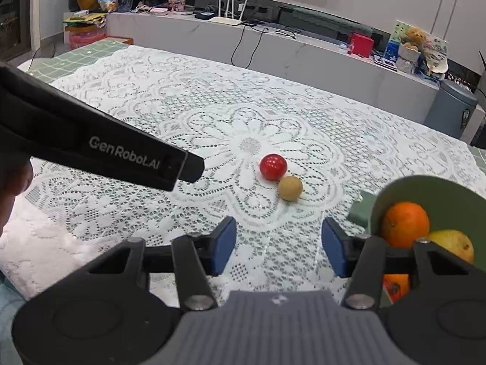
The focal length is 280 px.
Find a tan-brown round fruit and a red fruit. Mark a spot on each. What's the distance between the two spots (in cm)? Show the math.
Tan-brown round fruit: pixel (289, 186), depth ~ 28.3 cm
Red fruit: pixel (273, 164), depth ~ 30.3 cm
Difference in the image plane ~ 2.8 cm
Depth difference = 30.3 - 28.3 = 2.0 cm
Total distance = sqrt(difference in the image plane**2 + depth difference**2) = sqrt(2.8**2 + 2.0**2) = 3.4 cm
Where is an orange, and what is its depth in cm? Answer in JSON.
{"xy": [405, 222], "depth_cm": 20.3}
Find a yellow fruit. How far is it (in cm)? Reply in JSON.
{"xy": [454, 241], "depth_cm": 19.1}
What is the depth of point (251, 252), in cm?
23.1
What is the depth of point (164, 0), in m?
1.79
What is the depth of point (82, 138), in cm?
7.0
